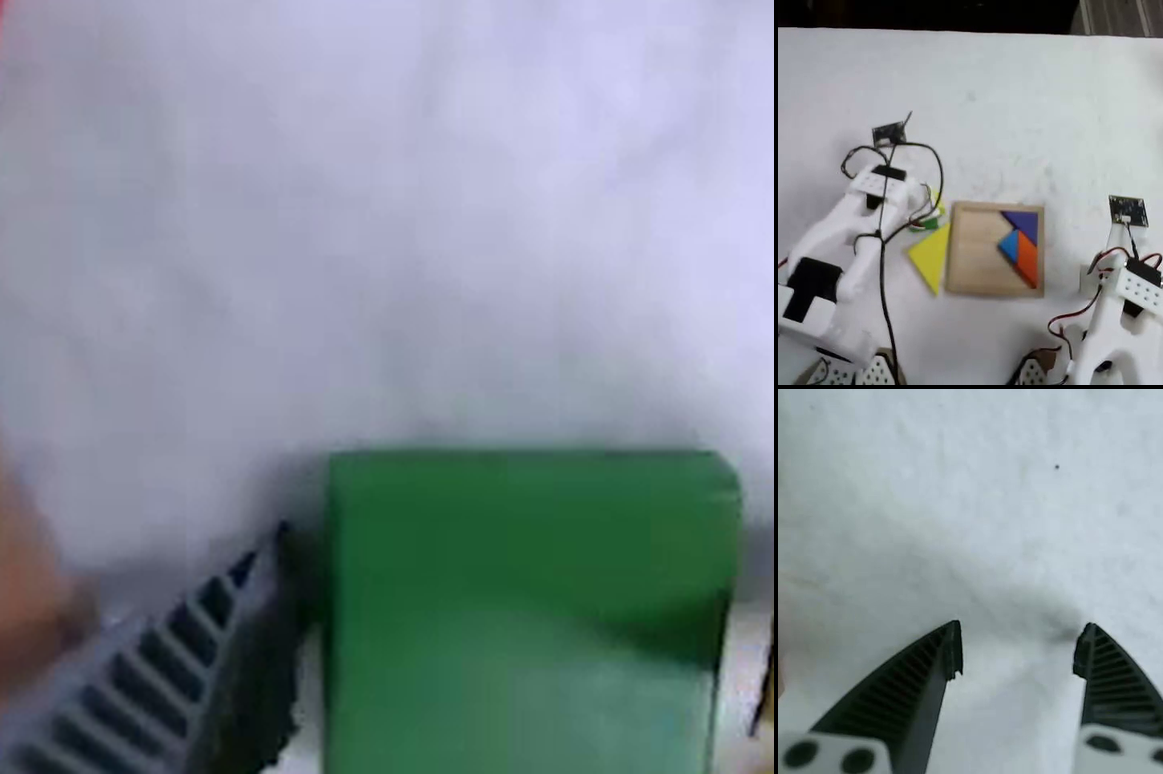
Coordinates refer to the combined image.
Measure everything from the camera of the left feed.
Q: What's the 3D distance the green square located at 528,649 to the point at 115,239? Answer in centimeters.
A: 4.9 cm
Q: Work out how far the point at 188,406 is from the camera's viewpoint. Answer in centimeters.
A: 11.1 cm
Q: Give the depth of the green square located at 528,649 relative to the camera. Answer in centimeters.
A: 11.0 cm
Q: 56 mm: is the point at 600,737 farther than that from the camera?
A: Yes
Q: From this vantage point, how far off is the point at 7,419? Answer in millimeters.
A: 111 mm
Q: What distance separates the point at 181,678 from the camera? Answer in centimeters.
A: 10.2 cm
